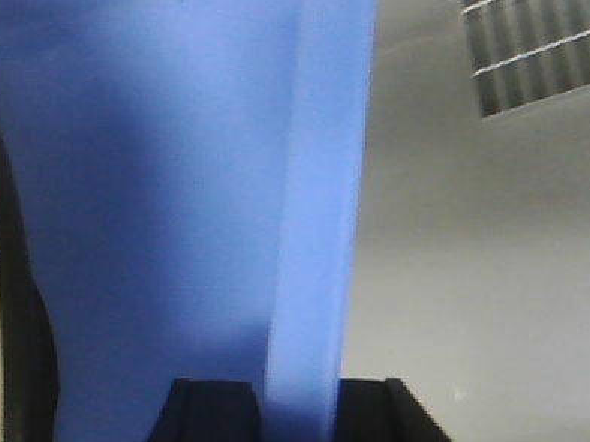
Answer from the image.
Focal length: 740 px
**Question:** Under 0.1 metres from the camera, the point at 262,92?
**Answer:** nope

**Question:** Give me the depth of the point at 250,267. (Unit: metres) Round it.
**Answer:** About 0.17 metres.

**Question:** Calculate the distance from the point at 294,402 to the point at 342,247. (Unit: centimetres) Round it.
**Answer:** My estimate is 2 centimetres.

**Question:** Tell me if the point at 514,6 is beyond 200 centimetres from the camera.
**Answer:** nope

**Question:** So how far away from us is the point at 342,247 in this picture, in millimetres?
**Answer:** 104 millimetres or so.

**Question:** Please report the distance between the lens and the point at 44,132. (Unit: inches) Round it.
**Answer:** Roughly 8 inches.

